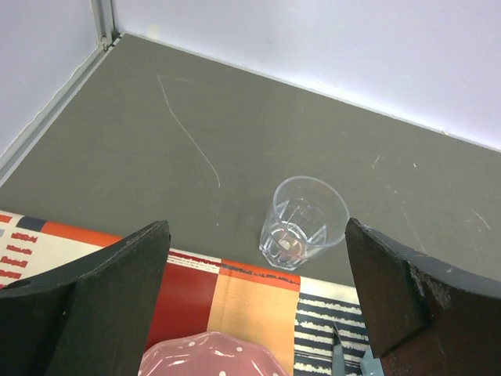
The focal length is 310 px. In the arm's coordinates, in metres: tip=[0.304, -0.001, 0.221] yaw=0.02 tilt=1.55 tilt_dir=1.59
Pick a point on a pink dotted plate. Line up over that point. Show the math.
Pink dotted plate: pixel (209, 352)
Spot straight below the gripper: (205, 329)
Error right in the image ≈ 0.006 m
Error up in the image ≈ -0.022 m
Image right, in the arm's axes = (cos(yaw), sin(yaw)) = (cos(0.02), sin(0.02)) = (1.000, 0.020)
Image up, in the arm's axes = (-sin(yaw), cos(yaw)) = (-0.020, 1.000)
Move = error right * image right + error up * image up = 0.006 * (1.000, 0.020) + (-0.022) * (-0.020, 1.000) = (0.006, -0.022) m
Target = tip + move = (0.304, -0.001) + (0.006, -0.022) = (0.310, -0.023) m
Distance to move = sqrt(0.006^2 + (-0.022)^2) = 0.023 m
Lined up already (within 0.02 m)? 0.023 >= 0.02, so no
